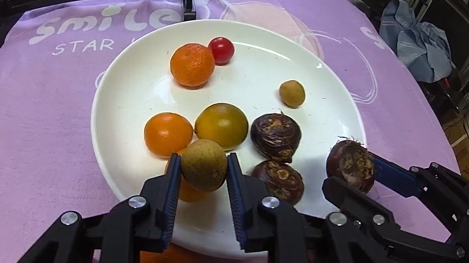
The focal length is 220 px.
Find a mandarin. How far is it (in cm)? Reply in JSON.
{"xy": [192, 60], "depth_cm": 20.8}
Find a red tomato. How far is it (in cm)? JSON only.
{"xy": [221, 47], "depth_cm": 23.8}
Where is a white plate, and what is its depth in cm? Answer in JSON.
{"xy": [138, 87], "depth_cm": 21.4}
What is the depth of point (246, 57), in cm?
26.3
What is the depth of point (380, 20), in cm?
76.4
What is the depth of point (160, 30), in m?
0.239
